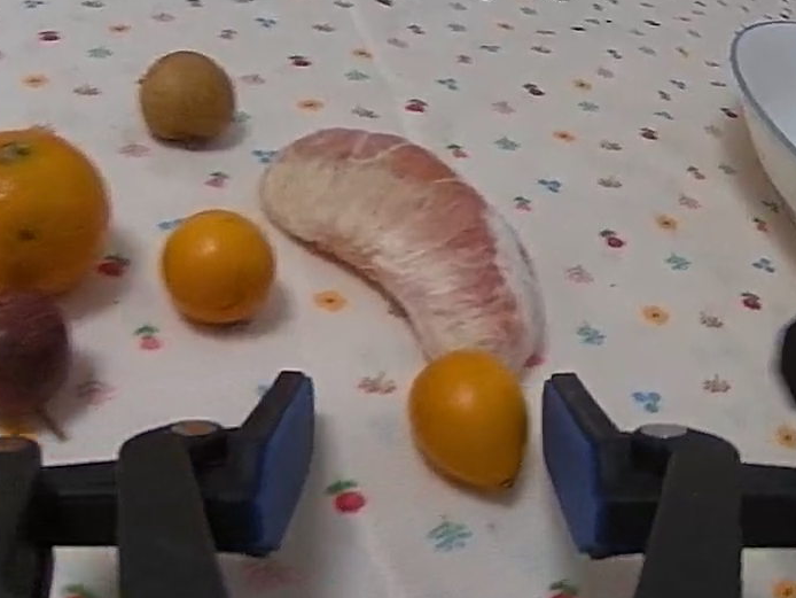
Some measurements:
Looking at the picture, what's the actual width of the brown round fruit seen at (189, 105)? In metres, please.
About 0.027 m across.

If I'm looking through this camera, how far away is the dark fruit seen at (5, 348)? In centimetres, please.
I'd say 14.3 cm.

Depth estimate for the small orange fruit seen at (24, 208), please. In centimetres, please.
16.0 cm or so.

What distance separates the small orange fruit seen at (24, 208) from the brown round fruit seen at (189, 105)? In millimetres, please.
Estimated: 78 mm.

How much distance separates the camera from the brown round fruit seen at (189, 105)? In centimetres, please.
Close to 23.1 cm.

